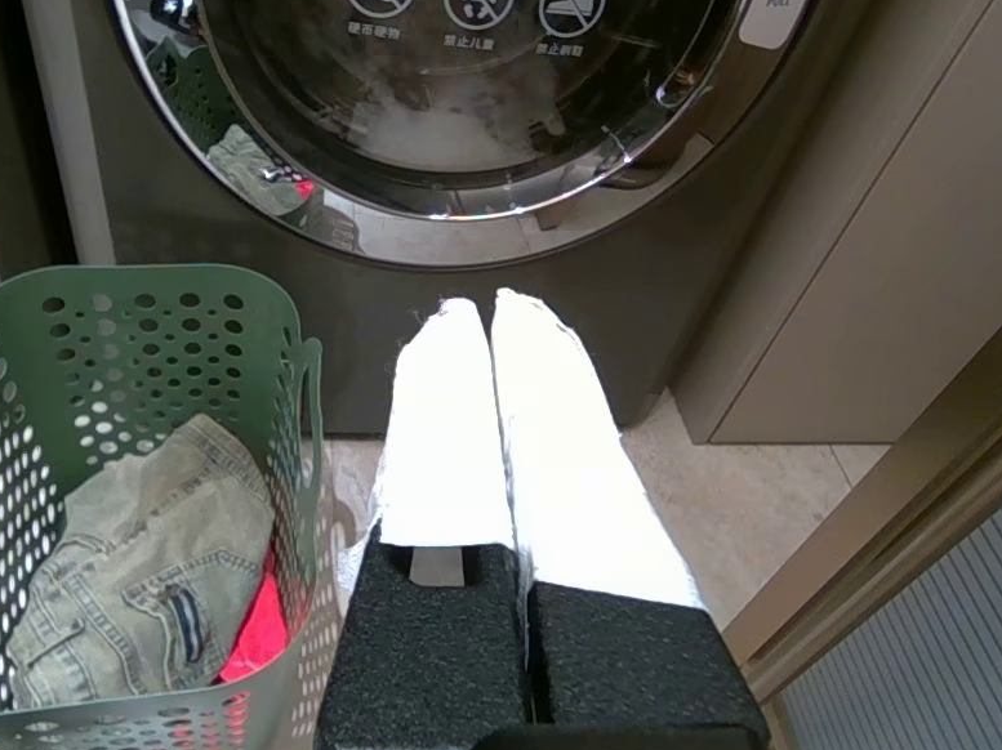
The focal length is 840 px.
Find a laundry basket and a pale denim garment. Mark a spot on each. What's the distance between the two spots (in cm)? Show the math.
Laundry basket: at (108, 349), depth: about 82.4 cm
Pale denim garment: at (148, 575), depth: about 73.9 cm
Offset in the image plane: about 21.2 cm
Depth offset = 82.4 - 73.9 = 8.5 cm
Distance = sqrt(offset in the image plane^2 + depth offset^2) = sqrt(21.2^2 + 8.5^2) = 22.8 cm
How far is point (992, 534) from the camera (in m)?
0.543
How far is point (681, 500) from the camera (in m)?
1.095
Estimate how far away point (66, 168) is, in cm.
76.5
